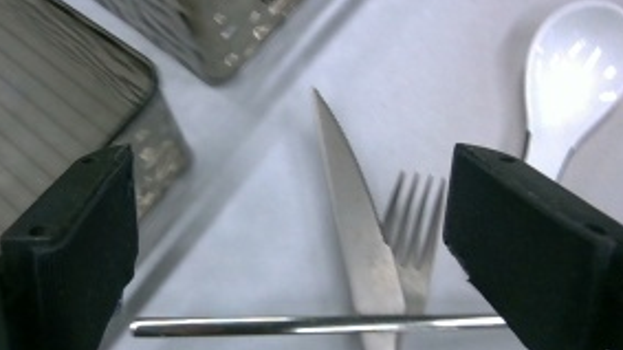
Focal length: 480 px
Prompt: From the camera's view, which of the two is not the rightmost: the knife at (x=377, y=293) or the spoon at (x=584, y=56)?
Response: the knife

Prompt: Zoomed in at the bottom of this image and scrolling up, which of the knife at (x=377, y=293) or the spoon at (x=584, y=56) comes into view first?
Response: the knife

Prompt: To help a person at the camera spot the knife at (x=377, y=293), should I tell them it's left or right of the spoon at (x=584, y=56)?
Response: left

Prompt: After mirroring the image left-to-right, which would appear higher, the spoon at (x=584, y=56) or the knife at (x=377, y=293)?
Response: the spoon

